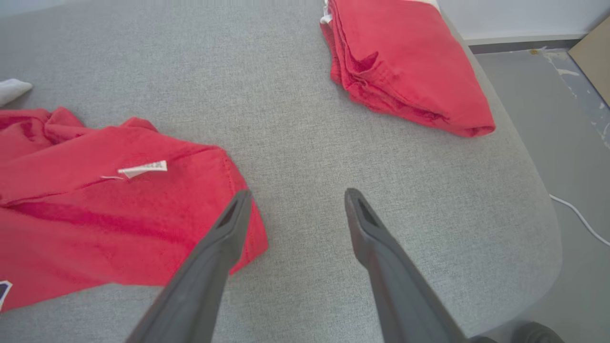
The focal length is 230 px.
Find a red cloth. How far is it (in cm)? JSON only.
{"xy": [403, 72], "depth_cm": 20.5}
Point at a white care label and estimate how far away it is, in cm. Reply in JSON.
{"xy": [157, 166], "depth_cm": 15.9}
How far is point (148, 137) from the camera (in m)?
0.168
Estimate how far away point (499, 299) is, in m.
0.197
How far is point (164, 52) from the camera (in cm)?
24.9
